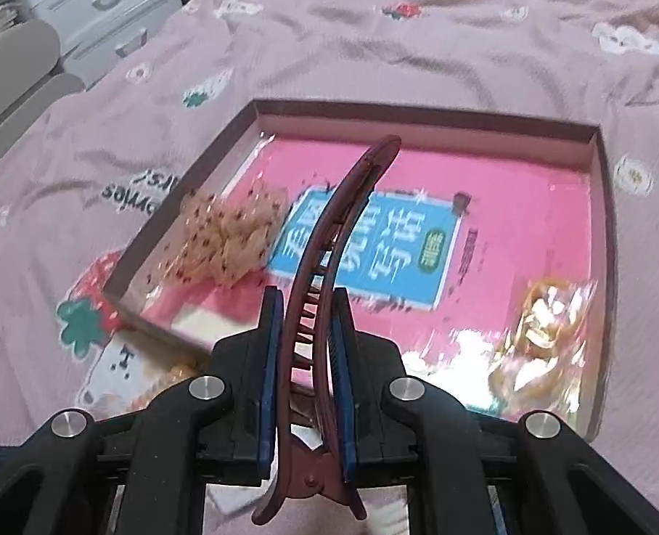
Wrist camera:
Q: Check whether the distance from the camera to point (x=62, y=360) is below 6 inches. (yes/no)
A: no
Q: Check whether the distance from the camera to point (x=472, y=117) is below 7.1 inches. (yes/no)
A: no
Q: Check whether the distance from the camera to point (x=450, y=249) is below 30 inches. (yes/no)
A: yes
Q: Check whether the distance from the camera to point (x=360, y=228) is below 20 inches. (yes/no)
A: yes
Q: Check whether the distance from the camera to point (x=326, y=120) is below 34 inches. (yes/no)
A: yes
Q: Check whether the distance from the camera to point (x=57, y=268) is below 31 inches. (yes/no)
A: yes
